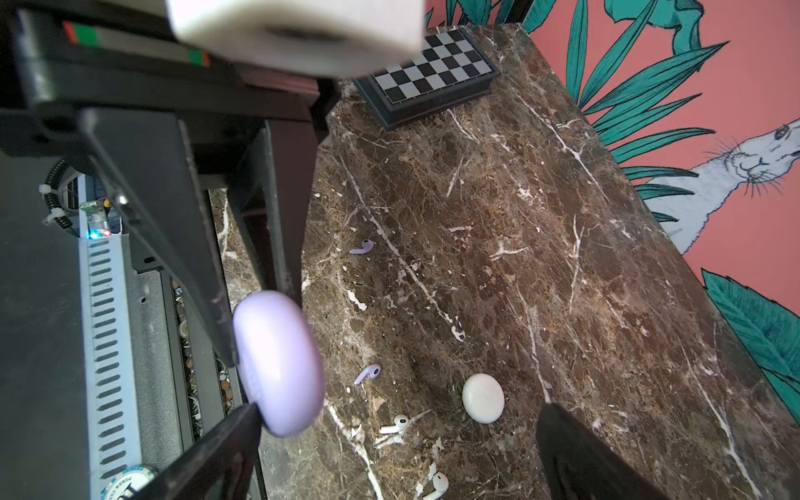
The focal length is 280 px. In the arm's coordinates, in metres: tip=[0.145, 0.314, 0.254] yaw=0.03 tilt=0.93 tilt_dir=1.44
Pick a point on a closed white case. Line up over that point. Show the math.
Closed white case: at (483, 397)
Going straight down, the gripper lands at: (350, 405)
Error right in the image ~ 0.150 m
Error up in the image ~ 0.008 m
Image right, in the arm's axes = (cos(yaw), sin(yaw)) = (cos(0.03), sin(0.03)) = (1.000, 0.030)
Image up, in the arm's axes = (-sin(yaw), cos(yaw)) = (-0.030, 1.000)
Move = error right * image right + error up * image up = 0.150 * (1.000, 0.030) + 0.008 * (-0.030, 1.000) = (0.150, 0.013) m
Goal = tip + move = (0.145, 0.314) + (0.150, 0.013) = (0.295, 0.327) m
Length of the move = sqrt(0.150**2 + 0.013**2) = 0.151 m
Lined up before the move (within 0.02 m)? 0.151 >= 0.02, so no
